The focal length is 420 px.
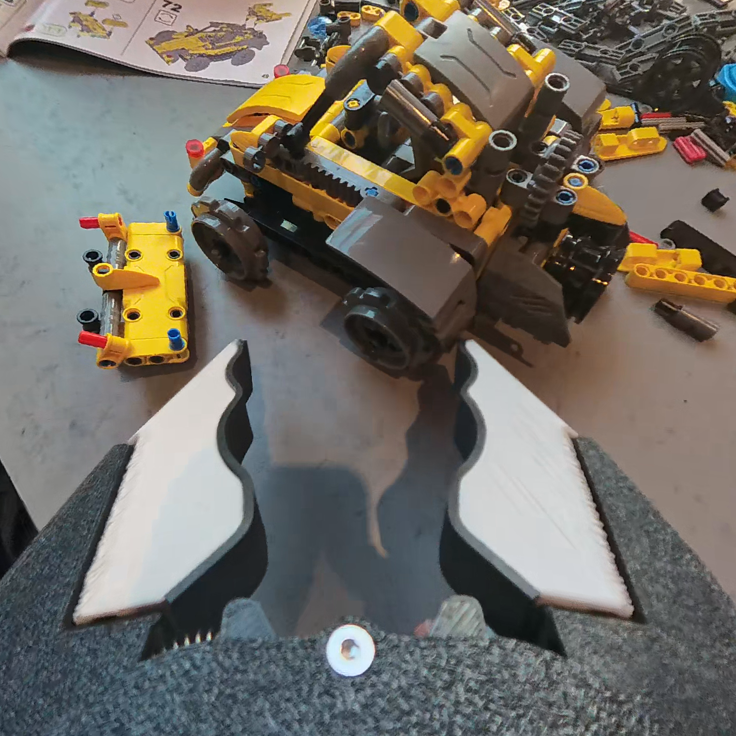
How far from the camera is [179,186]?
22.3cm

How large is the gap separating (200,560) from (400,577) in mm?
99

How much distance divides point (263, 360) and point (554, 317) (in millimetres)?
117

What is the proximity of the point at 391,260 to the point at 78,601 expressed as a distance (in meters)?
0.108

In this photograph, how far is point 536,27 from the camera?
275mm

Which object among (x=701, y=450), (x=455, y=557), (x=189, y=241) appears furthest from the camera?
(x=189, y=241)

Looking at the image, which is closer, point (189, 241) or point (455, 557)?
point (455, 557)

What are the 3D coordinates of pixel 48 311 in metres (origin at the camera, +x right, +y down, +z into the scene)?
(-0.149, -0.026, 0.190)

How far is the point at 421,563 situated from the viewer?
14.7 cm

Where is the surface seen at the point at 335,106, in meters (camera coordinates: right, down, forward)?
(-0.013, -0.099, 0.163)

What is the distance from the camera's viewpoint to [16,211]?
0.708ft

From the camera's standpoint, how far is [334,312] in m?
0.191

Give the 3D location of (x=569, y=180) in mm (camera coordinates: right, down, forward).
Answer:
(65, -60, 140)

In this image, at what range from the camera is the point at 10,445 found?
0.163 meters

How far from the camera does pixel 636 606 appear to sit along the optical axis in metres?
0.061

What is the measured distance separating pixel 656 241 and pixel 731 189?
0.056 meters

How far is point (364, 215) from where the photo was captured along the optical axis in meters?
0.133

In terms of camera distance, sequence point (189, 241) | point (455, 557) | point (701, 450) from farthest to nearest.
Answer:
1. point (189, 241)
2. point (701, 450)
3. point (455, 557)

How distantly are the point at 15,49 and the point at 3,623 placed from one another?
374 millimetres

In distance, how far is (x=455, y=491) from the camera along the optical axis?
7.9 cm

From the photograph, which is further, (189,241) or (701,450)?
(189,241)

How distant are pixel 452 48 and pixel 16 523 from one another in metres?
0.301
